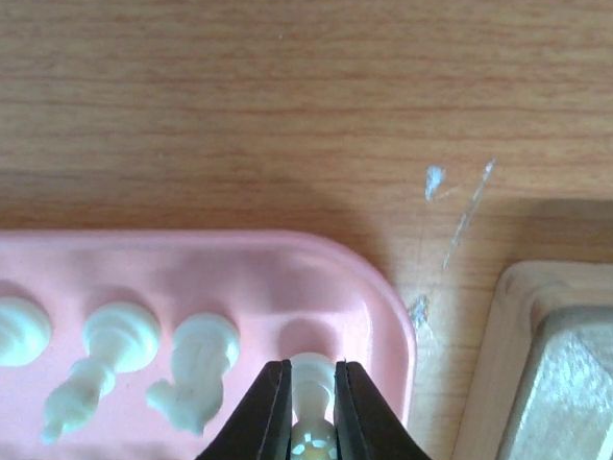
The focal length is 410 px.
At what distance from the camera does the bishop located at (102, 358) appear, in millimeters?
97 millimeters.
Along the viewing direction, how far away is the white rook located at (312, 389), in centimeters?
It's about 10 centimeters away.
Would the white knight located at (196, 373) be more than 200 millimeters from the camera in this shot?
nope
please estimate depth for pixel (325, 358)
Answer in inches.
I'd estimate 4 inches.
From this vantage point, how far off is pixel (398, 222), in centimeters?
Approximately 10 centimeters.
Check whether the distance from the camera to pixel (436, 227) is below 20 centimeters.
yep
